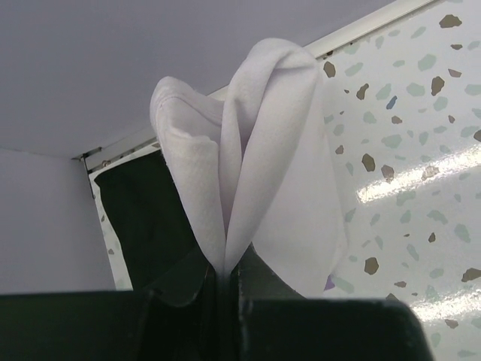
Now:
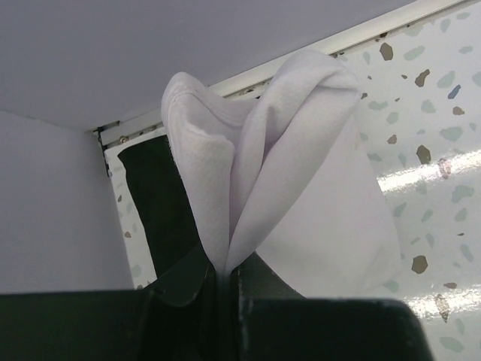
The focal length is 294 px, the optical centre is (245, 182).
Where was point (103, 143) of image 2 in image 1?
[88, 168]
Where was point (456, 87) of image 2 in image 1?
[393, 98]
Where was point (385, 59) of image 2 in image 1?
[328, 76]
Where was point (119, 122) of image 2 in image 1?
[100, 148]
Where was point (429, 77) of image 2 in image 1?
[368, 91]
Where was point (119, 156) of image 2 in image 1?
[95, 179]
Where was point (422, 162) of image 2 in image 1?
[367, 170]
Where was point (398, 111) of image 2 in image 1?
[343, 123]
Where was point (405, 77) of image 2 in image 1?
[347, 91]
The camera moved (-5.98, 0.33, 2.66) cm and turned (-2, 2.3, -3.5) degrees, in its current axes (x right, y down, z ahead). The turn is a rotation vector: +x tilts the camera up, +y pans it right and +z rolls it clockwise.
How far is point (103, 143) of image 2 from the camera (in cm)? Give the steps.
Match in image 1: (88, 168)
Lens distortion: small
Corrected for the turn = (88, 168) rotated by (2, -2.3, 3.5) degrees = (74, 147)
Shift in x = 74 − 103 = -29 px
Pixels from centre = 74 − 245 = -171 px
Depth = (focal length × move right − pixels from centre × move ahead) / shift = (294 × (-5.98) − (-171) × 2.66) / (-29) = (-1758.12 − (-454.86)) / (-29) = -1303.26 / (-29) = 44.9 cm
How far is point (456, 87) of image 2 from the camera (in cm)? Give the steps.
Match in image 1: (393, 98)
Lens distortion: small
Corrected for the turn = (393, 98) rotated by (2, -2.3, 3.5) degrees = (385, 97)
Shift in x = 385 − 456 = -71 px
Pixels from centre = 385 − 245 = 140 px
Depth = (focal length × move right − pixels from centre × move ahead) / shift = (294 × (-5.98) − 140 × 2.66) / (-71) = (-1758.12 − 372.4) / (-71) = -2130.52 / (-71) = 30.0 cm
